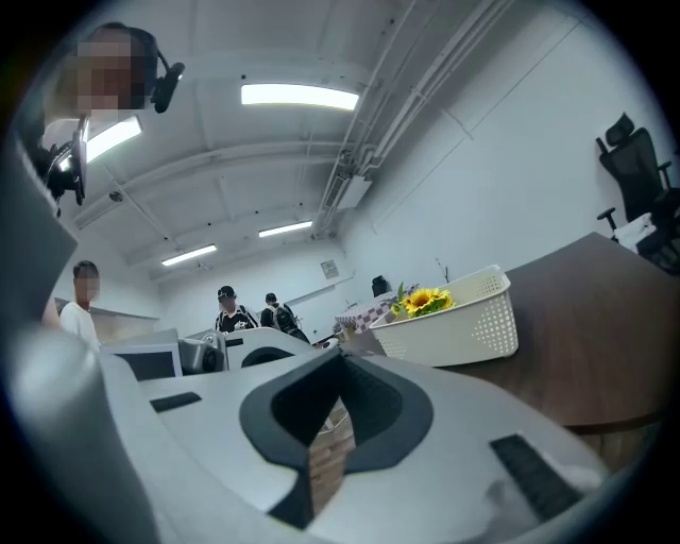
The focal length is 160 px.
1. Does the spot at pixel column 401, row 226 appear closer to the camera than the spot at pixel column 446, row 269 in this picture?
nope
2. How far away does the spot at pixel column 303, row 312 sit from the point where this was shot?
4.19 m
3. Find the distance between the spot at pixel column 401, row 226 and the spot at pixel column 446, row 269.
1.10 m
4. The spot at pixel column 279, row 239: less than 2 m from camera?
nope
